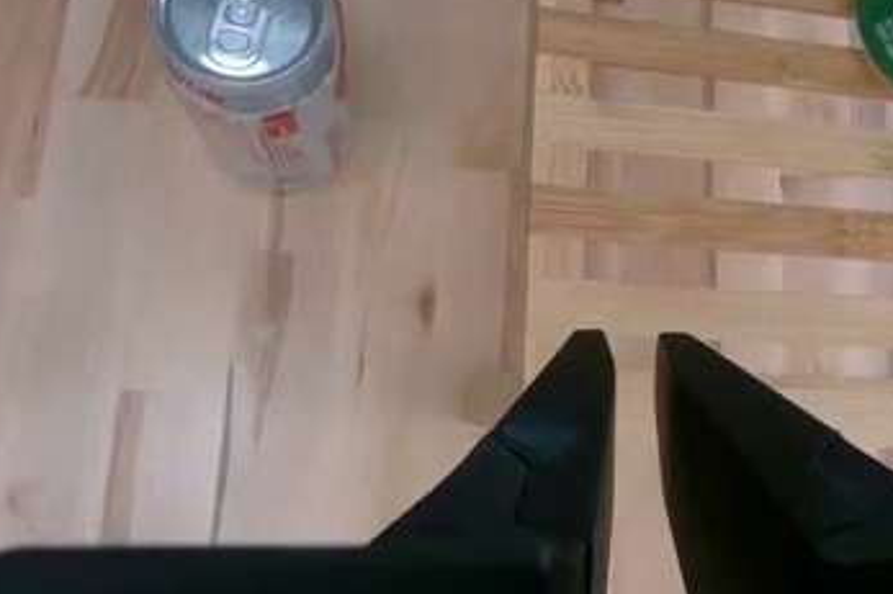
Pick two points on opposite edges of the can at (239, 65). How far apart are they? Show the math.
Actual span ≈ 5.6 cm
Opposite edges: (169, 71), (343, 58)
Span in pixels = √((343 - 169)² + (71 - 58)²) = 174 px
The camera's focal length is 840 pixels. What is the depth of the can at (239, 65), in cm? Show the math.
Distance from the camera = focal length · actual span / span in pixels = 840 · 5.6 / 174 = 27.0 cm
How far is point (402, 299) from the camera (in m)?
0.39
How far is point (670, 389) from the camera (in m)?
0.09
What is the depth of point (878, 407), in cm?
24.5
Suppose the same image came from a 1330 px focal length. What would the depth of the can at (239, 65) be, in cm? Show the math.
Distance from the camera = focal length · actual span / span in pixels = 1330 · 5.6 / 174 = 42.8 cm
